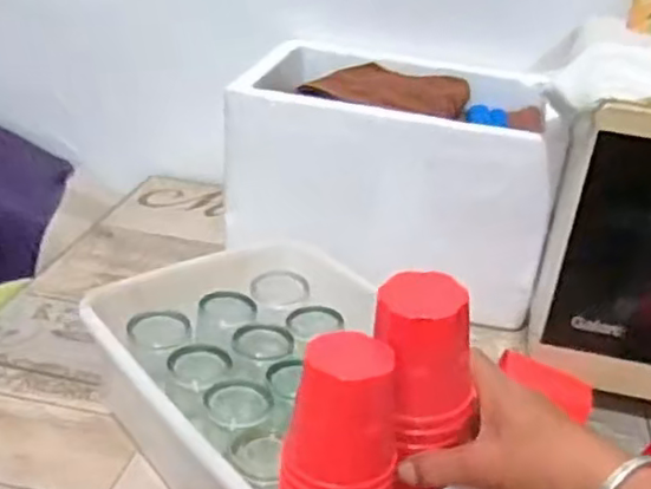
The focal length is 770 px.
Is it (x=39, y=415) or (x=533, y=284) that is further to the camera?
(x=533, y=284)

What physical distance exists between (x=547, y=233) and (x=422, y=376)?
1.098 ft

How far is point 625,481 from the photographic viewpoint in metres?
0.36

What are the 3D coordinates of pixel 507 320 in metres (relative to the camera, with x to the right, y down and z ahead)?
(0.179, 0.075, 0.741)

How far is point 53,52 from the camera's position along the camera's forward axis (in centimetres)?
101.8

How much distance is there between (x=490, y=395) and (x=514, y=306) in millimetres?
300

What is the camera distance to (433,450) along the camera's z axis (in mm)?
436

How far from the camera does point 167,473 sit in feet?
1.84

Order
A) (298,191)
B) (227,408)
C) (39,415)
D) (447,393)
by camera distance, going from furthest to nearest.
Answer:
(298,191), (39,415), (227,408), (447,393)

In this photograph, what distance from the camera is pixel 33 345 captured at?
2.253ft

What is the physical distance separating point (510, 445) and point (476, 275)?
0.34 meters

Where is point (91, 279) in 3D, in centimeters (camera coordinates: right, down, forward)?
(-23.7, 3.6, 79.2)

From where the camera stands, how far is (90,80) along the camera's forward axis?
1.03m

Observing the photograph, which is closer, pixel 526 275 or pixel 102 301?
pixel 102 301

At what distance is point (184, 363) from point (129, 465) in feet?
0.28

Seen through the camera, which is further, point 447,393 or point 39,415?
point 39,415

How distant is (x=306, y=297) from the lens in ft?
2.13

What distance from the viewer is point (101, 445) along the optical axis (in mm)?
580

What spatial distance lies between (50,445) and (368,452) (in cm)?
28.4

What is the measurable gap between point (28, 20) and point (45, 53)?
0.139 feet

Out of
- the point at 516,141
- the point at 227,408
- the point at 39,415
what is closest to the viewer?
the point at 227,408

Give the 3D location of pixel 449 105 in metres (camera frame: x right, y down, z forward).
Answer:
(0.124, -0.138, 0.768)

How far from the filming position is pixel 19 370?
0.65 meters
